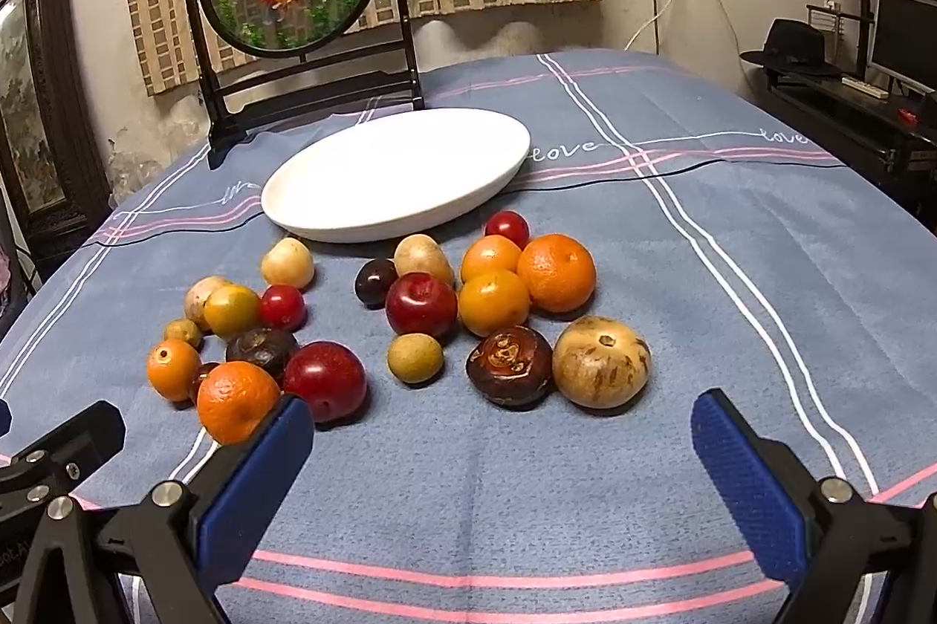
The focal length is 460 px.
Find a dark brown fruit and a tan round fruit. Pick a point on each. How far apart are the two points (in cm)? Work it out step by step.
Dark brown fruit: pixel (510, 368), depth ~ 20.7 cm
Tan round fruit: pixel (601, 362), depth ~ 18.8 cm
Offset in the image plane ~ 3.9 cm
Depth offset = 20.7 - 18.8 = 1.9 cm
Distance = sqrt(offset in the image plane**2 + depth offset**2) = sqrt(3.9**2 + 1.9**2) = 4.3 cm
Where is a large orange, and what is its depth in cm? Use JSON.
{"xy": [237, 401], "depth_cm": 17.9}
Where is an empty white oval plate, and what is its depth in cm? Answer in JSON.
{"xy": [397, 176], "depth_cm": 43.7}
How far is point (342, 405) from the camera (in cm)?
20.0
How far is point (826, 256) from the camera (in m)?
0.26
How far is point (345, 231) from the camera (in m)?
0.31
